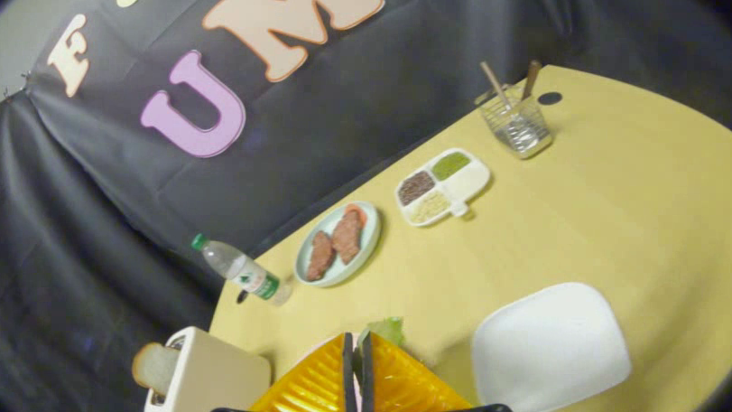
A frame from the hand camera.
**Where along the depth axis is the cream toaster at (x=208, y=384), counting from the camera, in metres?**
0.291 metres.

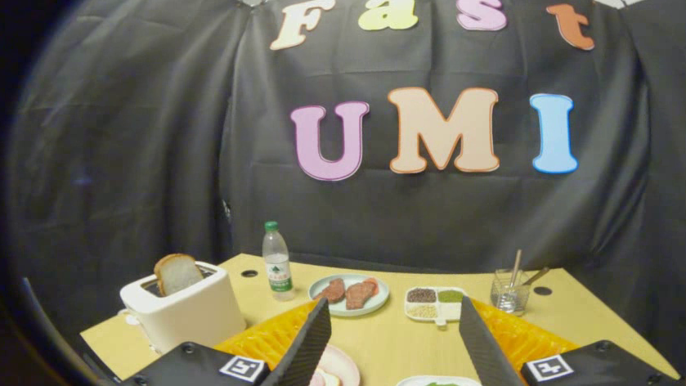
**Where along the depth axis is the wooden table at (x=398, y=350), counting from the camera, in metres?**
0.417 metres.

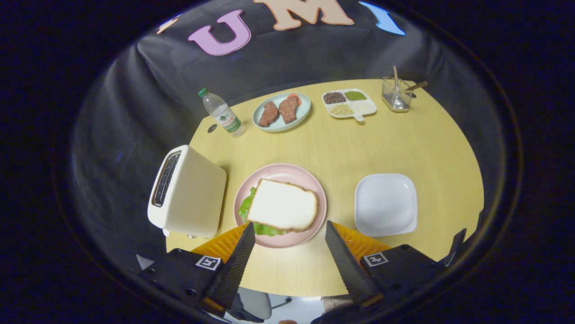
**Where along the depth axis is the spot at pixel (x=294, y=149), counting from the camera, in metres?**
0.396 metres.

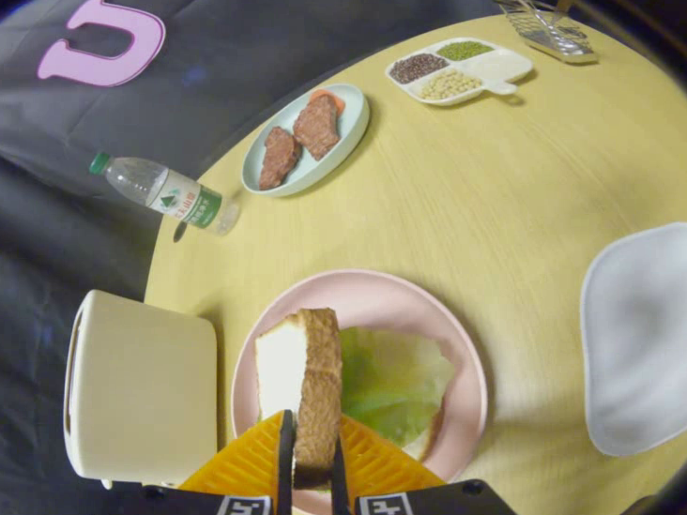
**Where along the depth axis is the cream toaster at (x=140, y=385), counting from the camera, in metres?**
0.212 metres.

